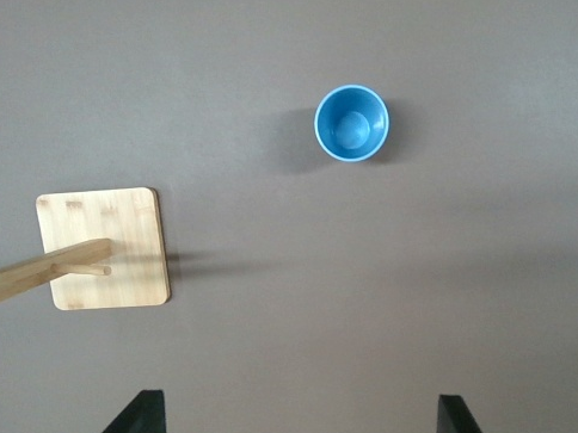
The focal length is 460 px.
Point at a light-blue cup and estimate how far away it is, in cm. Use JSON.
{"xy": [352, 121], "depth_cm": 58.2}
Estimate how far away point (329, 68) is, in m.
0.578
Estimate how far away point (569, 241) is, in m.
0.610
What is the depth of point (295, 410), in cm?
66.5
